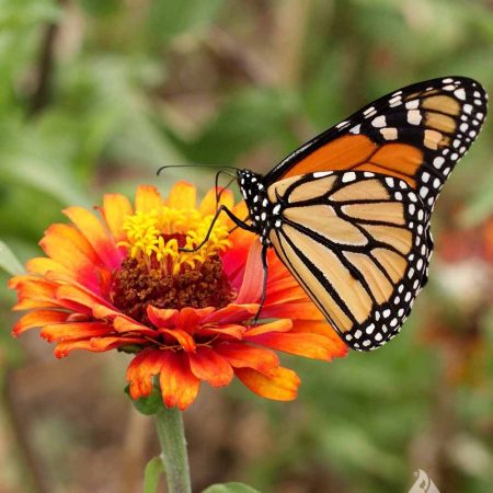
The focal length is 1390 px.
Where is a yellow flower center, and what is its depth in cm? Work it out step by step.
Position in the image: (171, 263)
Endpoints: (110, 288), (228, 239)
Size in the image = √((228 - 110)² + (288 - 239)²) = 128 px
Real size ≈ 2.9 cm
Distance = focal length · real size / size in the image = 1390 · 2.9 / 128 = 31.5 cm
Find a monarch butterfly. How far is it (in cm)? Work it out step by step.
Position in the image: (365, 204)
Endpoints: (310, 296), (448, 77)
Size in the image = √((448 - 310)² + (296 - 77)²) = 259 px
Real size ≈ 6.2 cm
Distance = focal length · real size / size in the image = 1390 · 6.2 / 259 = 33.3 cm
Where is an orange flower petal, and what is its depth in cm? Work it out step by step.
Position in the image: (298, 344)
Endpoints: (249, 337), (333, 348)
Size in the image = √((333 - 249)² + (348 - 337)²) = 85 px
Real size ≈ 1.7 cm
Distance = focal length · real size / size in the image = 1390 · 1.7 / 85 = 27.8 cm
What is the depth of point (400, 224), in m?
0.33
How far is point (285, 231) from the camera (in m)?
0.33
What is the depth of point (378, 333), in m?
0.32
